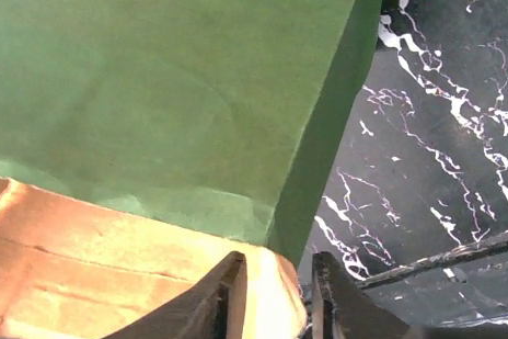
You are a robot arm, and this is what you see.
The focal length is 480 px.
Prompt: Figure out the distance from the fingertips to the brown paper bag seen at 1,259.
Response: About 16.8 centimetres from the brown paper bag seen at 1,259.

